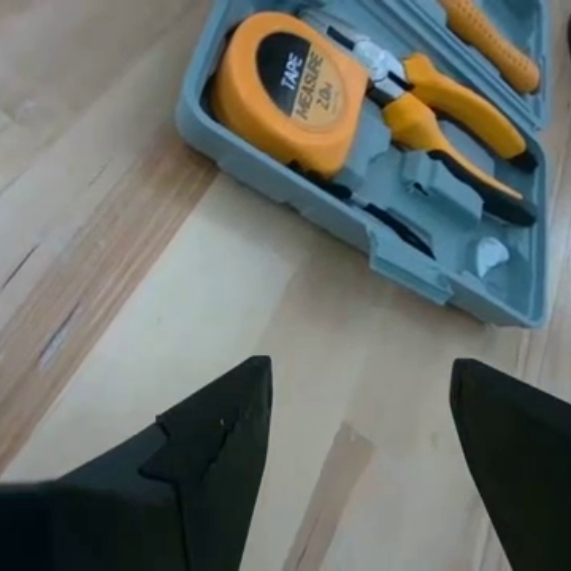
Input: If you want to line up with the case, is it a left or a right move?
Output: right
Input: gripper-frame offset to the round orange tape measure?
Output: left: 2 cm, up: 6 cm and forward: 11 cm
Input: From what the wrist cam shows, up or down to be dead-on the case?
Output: up
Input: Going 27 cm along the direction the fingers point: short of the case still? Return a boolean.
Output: false
